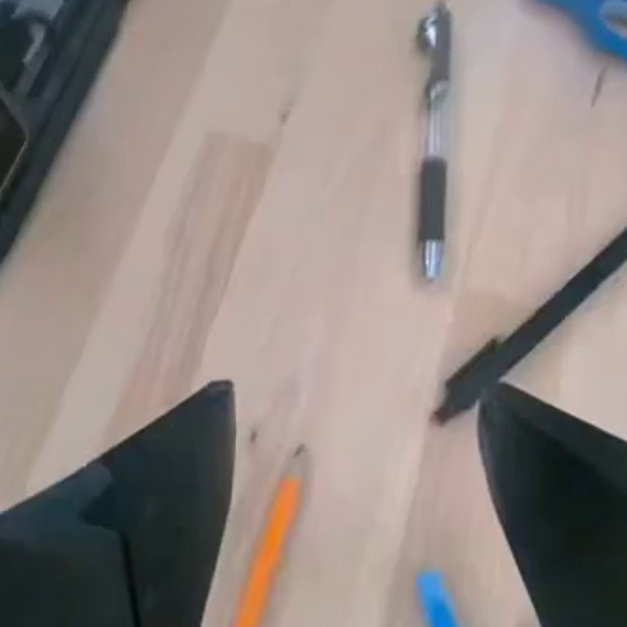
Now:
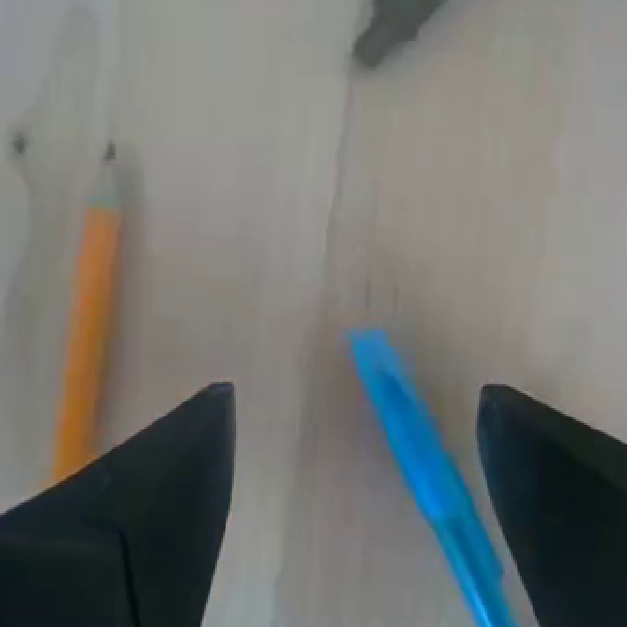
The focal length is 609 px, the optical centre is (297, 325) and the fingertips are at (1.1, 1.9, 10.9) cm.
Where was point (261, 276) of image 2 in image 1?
[370, 527]
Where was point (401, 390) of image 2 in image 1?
[445, 612]
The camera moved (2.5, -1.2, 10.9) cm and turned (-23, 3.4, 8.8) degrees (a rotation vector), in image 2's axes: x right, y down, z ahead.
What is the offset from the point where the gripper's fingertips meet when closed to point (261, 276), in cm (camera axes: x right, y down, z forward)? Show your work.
In image 1: (370, 527)
Lens distortion: small
With the camera's turn undone = (370, 527) rotated by (23, -3.4, -8.8) degrees = (341, 266)
Disparity in x = 341 - 261 = 80 px
Pixels from centre = 341 - 297 = 44 px
Depth = (focal length × move right - pixels from centre × move ahead) / disparity = (609 × 2.5 - 44 × 10.9) / 80 = (1522.5 - 479.6) / 80 = 1042.9 / 80 = 13.0 cm
Right of the camera = (x - centre x) × depth / focal length = (261 - 297) × 13.0 / 609 = -0.8 cm
Down from the camera = (y - centre y) × depth / focal length = (276 - 325) × 13.0 / 609 = -1.0 cm
Offset = (right, down, depth) - fingertips = (-0.8, -1.0, 13.0) - (1.1, 1.9, 10.9) = (-1.9, -2.9, 2.1) cm
Would the fingertips close on that exact spot? no
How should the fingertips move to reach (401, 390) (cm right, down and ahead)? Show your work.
In image 1: (445, 612)
Lens distortion: small
With the camera's turn undone = (445, 612) rotated by (23, -3.4, -8.8) degrees = (416, 328)
Disparity in y = 328 - 390 = -62 px
Pixels from centre = 328 - 325 = 3 px
Depth = (focal length × move down - pixels from centre × move ahead) / disparity = (609 × (-1.2) - 3 × 10.9) / (-62) = (-730.8 - 32.7) / (-62) = -763.5 / (-62) = 12.3 cm
Right of the camera = (x - centre x) × depth / focal length = (401 - 297) × 12.3 / 609 = 2.1 cm
Down from the camera = (y - centre y) × depth / focal length = (390 - 325) × 12.3 / 609 = 1.3 cm
Offset = (right, down, depth) - fingertips = (2.1, 1.3, 12.3) - (1.1, 1.9, 10.9) = (1.0, -0.6, 1.4) cm
Would the fingertips close on that exact spot? maybe
